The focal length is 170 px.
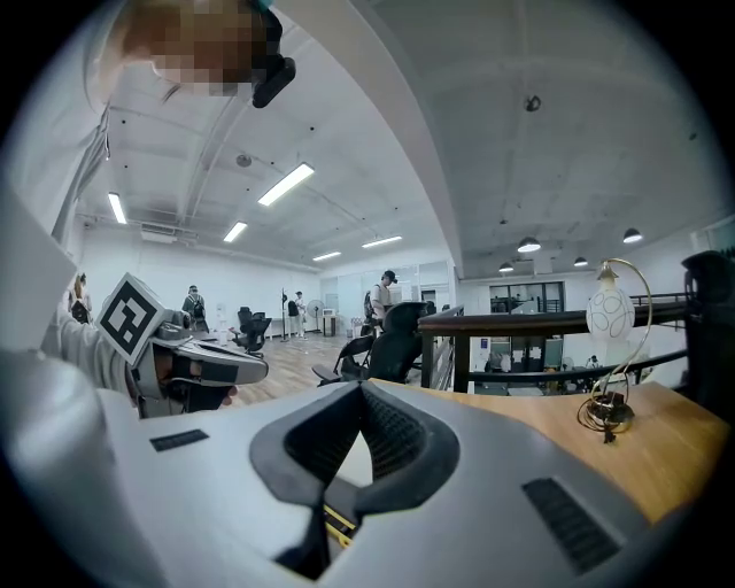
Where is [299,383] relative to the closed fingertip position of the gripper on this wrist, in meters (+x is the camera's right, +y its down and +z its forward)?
(-0.893, 1.186, 2.128)

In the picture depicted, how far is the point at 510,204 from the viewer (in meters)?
2.968

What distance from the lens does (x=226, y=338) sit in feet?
12.804

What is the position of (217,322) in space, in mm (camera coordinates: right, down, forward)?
(-3890, 704, 3835)

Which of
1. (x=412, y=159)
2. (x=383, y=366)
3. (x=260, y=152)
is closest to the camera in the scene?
(x=383, y=366)

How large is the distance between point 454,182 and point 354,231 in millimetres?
3266

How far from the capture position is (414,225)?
4.840 metres

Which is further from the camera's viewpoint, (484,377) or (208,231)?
(208,231)

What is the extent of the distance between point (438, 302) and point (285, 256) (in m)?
5.128

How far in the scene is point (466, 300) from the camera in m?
5.757

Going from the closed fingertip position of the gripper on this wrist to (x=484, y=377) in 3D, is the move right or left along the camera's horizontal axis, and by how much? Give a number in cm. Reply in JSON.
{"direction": "right", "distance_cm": 48.5}

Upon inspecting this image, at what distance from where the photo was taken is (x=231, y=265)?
426.1cm

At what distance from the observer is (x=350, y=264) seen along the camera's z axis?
5748 mm

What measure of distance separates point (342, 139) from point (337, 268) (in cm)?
411.2

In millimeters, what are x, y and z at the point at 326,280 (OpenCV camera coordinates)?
(-1266, -533, 6021)

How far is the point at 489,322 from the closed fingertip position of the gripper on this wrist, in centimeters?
64.5

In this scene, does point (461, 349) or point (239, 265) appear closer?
point (461, 349)

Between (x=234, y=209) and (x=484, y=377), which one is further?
(x=234, y=209)

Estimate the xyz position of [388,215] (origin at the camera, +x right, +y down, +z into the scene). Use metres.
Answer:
(0.715, -2.207, 4.460)

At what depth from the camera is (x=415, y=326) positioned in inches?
34.64

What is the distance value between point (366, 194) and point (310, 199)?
1.280 metres

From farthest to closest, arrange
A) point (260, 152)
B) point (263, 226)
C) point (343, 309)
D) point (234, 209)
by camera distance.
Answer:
point (343, 309) > point (263, 226) > point (234, 209) > point (260, 152)

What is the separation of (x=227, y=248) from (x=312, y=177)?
3210 millimetres

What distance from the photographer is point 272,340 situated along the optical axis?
5.021 m

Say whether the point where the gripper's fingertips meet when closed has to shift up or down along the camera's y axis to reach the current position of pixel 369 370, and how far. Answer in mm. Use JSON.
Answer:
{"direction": "down", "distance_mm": 315}

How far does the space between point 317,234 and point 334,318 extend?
277.8 cm

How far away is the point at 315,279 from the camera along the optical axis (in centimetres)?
635.9
